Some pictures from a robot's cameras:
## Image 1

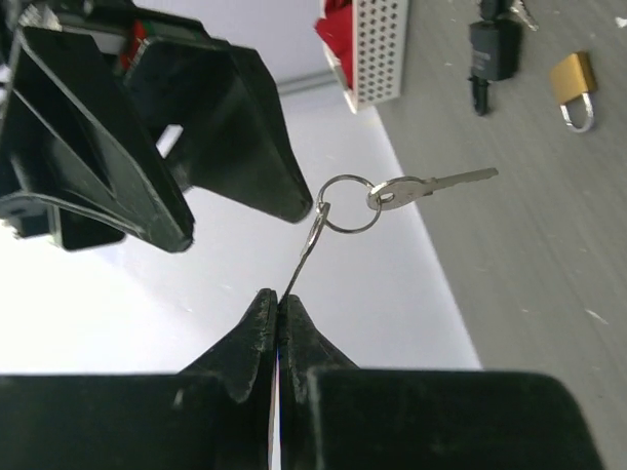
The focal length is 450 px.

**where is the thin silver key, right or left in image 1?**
right

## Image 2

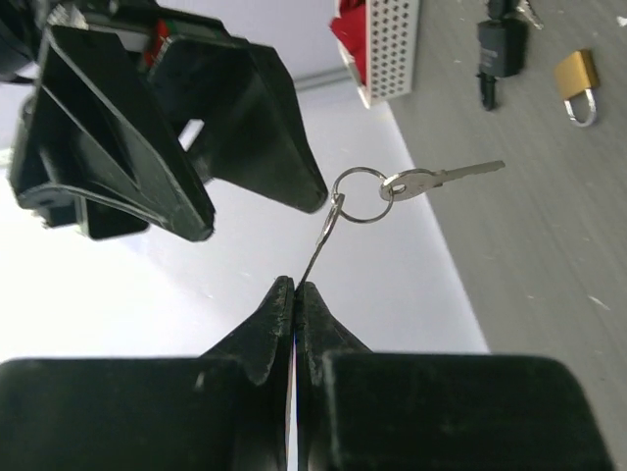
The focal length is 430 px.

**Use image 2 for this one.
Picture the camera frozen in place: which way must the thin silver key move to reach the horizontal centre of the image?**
left

